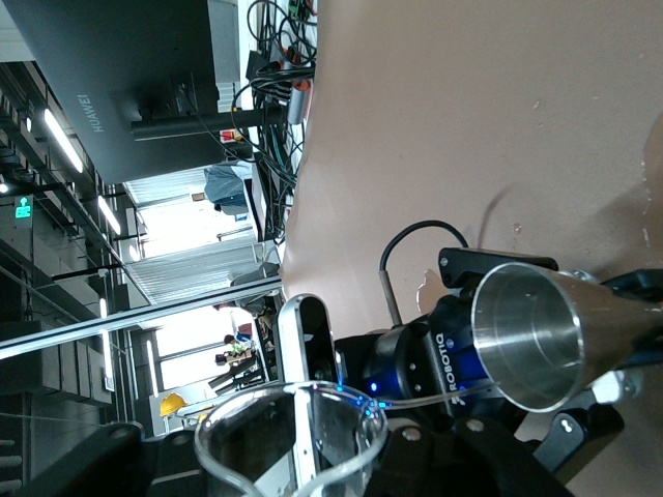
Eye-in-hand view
whats closer to the camera the surface at (463, 255) or the surface at (312, 470)
Answer in a sentence.
Answer: From the camera's viewpoint, the closer of the surface at (463, 255) and the surface at (312, 470) is the surface at (312, 470).
whats closer to the camera the surface at (293, 101) or the surface at (234, 448)
Answer in a sentence.
Answer: From the camera's viewpoint, the closer of the surface at (293, 101) and the surface at (234, 448) is the surface at (234, 448).
whats closer to the camera the surface at (80, 324) or the surface at (315, 155)
Answer in a sentence.
Answer: From the camera's viewpoint, the closer of the surface at (80, 324) and the surface at (315, 155) is the surface at (315, 155).
If I'm looking through this camera, how far away is the surface at (387, 359) in centimetres? A rough figure will do. Answer in a sentence.
Answer: The distance from the camera to the surface at (387, 359) is 24 cm.
Now find how far the surface at (312, 470) is from the surface at (315, 155). Answer in centimetres. A rough figure will do. Answer in a sentence.
Answer: The surface at (315, 155) and the surface at (312, 470) sit about 64 cm from each other.
need distance the surface at (463, 255) to the surface at (387, 359)
Answer in centimetres. A rough figure will do. Answer in a sentence.
Answer: From the surface at (463, 255) to the surface at (387, 359) it is 8 cm.
